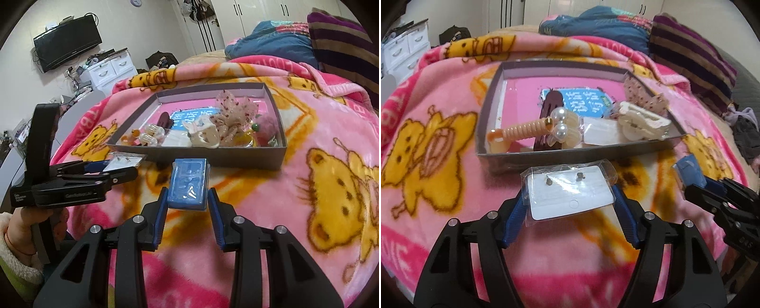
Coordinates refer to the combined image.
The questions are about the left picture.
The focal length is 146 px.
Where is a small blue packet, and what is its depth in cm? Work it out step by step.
Pixel: (188, 182)
Edge pixels: (170, 182), (207, 185)
Size in pixels = √((207 − 170)² + (185 − 182)²) = 37 px
True size ≈ 3.0 cm
Distance from the camera = focal length × true size / size in pixels = 146 × 3.0 / 37 = 11.8 cm
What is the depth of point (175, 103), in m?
0.38
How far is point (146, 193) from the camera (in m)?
0.20
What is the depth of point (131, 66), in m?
1.32
